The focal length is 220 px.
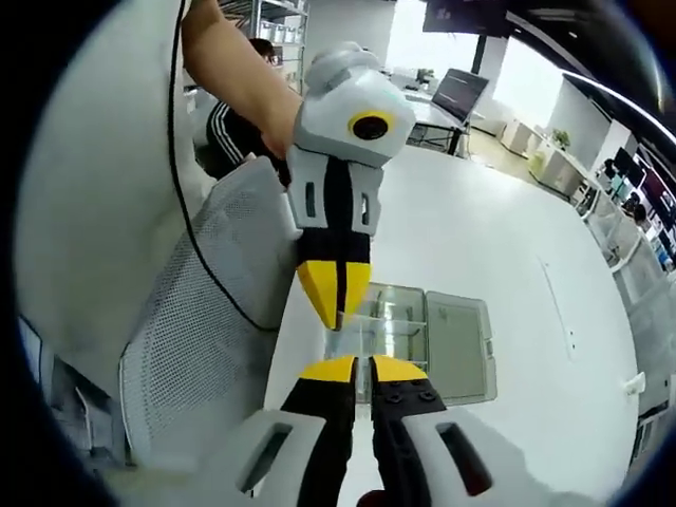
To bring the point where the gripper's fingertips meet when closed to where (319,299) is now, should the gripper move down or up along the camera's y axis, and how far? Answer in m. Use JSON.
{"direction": "up", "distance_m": 0.029}

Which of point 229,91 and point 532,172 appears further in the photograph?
point 532,172

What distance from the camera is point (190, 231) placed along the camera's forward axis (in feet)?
0.612

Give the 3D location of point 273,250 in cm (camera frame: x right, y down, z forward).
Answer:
(-13.3, -1.2, 34.9)

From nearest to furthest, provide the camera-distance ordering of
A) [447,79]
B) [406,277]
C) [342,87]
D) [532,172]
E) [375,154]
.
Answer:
[342,87]
[375,154]
[406,277]
[447,79]
[532,172]

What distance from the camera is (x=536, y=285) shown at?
38.6cm

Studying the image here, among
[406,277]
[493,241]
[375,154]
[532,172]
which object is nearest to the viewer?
[375,154]

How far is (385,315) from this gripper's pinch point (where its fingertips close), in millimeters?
200

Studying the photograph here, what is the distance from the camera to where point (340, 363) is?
0.096 m

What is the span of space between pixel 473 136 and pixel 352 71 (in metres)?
4.593

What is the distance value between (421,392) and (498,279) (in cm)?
41.2

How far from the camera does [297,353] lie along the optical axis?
0.912 ft

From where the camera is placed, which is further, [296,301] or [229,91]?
[296,301]

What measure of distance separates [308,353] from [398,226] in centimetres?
29.8

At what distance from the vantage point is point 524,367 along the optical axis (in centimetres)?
27.2

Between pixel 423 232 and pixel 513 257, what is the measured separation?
241 mm

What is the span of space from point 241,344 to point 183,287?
0.114 metres

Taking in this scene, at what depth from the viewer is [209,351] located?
0.207 meters

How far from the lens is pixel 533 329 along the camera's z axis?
319 mm

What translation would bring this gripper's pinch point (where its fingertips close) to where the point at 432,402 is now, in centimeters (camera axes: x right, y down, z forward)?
(1.7, -0.3, -6.3)

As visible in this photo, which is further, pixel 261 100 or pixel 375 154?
pixel 261 100

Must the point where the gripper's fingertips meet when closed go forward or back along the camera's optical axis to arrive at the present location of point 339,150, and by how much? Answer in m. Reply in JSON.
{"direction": "forward", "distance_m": 0.019}

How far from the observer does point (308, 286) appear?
0.143 metres

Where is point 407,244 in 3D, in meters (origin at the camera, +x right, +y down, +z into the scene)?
(0.101, -0.026, 0.420)

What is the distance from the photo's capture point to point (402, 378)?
0.085 metres

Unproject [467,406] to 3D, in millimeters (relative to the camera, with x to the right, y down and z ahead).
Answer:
(162, 213, 239)

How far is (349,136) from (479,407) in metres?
0.368
